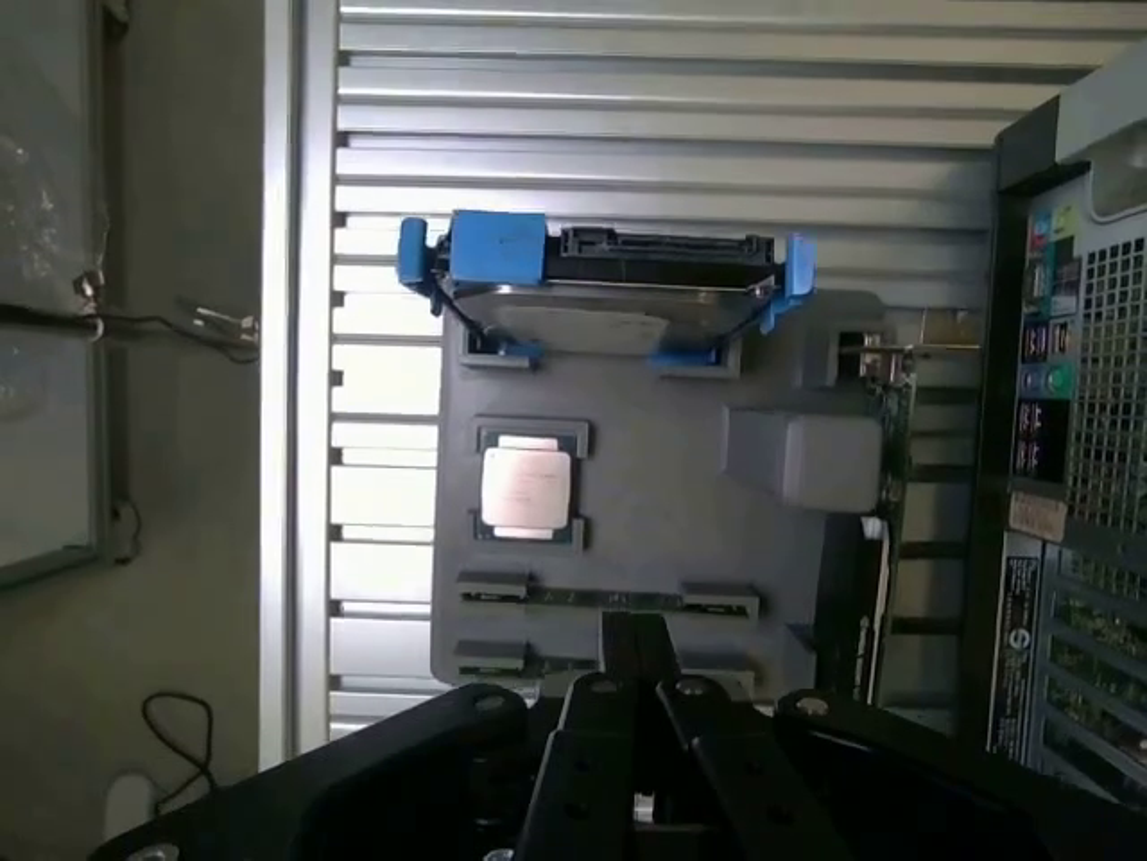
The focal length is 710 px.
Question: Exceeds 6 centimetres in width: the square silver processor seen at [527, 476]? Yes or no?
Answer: No

